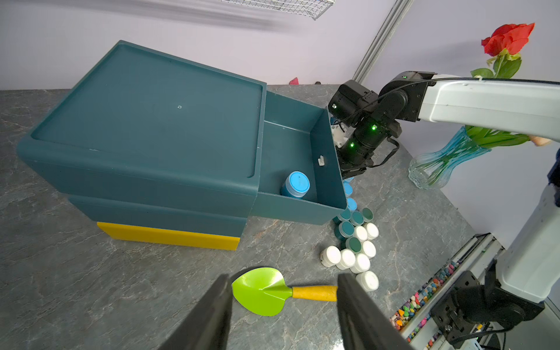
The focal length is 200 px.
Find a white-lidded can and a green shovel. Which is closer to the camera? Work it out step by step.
White-lidded can: pixel (329, 257), depth ≈ 39.4 cm
Green shovel: pixel (261, 290), depth ≈ 35.1 cm
Depths: 35.1 < 39.4
Closer to the camera: green shovel
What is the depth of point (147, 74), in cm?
24.5
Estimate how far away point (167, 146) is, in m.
0.204
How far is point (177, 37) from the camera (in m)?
0.498
